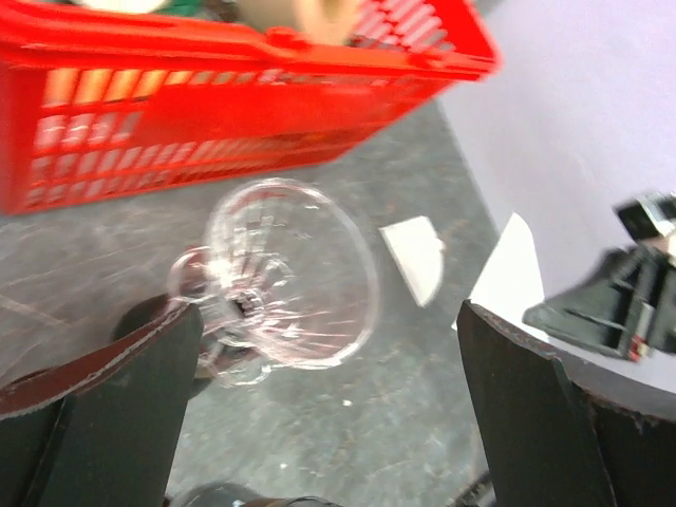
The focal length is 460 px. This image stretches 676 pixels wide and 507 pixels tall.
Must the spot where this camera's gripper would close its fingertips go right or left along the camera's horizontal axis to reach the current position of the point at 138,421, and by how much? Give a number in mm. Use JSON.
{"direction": "left", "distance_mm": 41}

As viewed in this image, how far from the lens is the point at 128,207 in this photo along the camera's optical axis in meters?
0.413

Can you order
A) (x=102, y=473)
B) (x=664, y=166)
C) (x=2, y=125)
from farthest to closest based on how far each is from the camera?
(x=664, y=166) → (x=2, y=125) → (x=102, y=473)

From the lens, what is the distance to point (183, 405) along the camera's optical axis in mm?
130

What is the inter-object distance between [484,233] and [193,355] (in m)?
0.724

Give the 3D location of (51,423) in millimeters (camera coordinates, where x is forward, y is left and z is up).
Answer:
(69, 44, -26)

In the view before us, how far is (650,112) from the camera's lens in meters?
0.675

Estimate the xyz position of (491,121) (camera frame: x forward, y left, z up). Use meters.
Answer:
(0.850, -0.286, 0.245)

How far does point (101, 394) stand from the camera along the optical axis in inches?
3.28

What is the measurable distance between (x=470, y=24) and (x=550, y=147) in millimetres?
401

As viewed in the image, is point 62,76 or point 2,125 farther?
point 2,125

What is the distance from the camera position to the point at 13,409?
67 mm

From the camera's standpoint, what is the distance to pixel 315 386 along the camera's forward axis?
1.523 feet

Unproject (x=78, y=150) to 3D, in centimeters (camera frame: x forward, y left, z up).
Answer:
(28.7, 16.5, 6.5)

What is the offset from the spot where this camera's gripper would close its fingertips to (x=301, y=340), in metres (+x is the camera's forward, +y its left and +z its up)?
(0.101, 0.017, -0.029)

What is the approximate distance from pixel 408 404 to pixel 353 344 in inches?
12.69

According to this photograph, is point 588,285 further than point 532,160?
No

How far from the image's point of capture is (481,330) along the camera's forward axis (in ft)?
0.413

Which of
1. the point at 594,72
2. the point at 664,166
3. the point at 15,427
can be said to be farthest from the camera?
the point at 594,72

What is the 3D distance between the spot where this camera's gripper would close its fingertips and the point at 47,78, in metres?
0.171

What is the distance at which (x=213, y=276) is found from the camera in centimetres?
21.3

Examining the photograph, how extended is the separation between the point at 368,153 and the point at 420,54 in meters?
0.318

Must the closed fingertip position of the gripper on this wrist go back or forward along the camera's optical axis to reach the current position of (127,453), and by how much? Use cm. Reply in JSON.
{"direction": "back", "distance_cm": 5.5}

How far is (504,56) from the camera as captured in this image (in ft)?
2.679

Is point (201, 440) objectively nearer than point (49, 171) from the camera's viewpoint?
No

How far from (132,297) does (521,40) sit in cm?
76.0

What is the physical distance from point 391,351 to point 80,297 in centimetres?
33.8
